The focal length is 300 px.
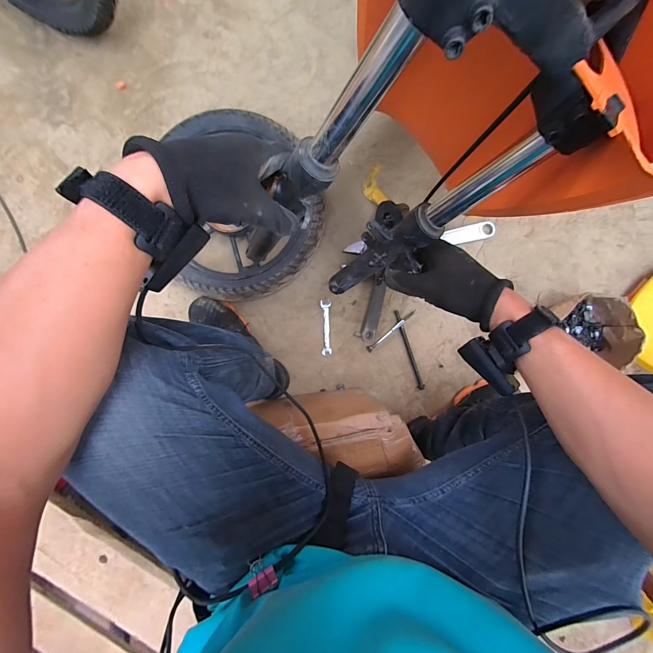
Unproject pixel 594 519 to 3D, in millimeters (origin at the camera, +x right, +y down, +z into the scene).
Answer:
(245, 176, 277)

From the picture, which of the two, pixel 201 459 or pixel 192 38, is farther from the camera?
pixel 192 38

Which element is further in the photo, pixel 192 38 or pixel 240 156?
pixel 192 38

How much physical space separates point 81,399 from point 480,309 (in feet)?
1.121

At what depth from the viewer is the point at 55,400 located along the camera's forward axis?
167 millimetres

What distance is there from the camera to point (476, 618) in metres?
0.230

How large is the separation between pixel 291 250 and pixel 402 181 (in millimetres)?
307

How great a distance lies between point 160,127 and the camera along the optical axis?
0.686m

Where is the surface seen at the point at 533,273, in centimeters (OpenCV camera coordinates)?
(48.8, -12.4, 71.4)

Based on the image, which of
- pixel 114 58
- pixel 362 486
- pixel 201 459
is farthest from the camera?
pixel 114 58

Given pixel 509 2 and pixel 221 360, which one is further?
pixel 221 360

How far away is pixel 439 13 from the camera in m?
0.161

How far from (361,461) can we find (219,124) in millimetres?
685

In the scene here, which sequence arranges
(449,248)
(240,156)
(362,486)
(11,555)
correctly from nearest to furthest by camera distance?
(11,555) < (240,156) < (449,248) < (362,486)

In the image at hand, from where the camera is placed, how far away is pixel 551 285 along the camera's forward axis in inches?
27.81

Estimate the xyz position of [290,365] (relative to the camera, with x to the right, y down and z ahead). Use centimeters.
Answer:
(-8.1, 9.0, 69.3)

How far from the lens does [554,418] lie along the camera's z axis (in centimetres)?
27.5

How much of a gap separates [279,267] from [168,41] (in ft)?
1.908

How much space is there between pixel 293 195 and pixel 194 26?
0.704 meters

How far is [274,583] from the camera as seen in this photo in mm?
289

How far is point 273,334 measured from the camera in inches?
27.32

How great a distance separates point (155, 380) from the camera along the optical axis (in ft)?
0.817

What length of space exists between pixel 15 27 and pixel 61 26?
0.112 meters
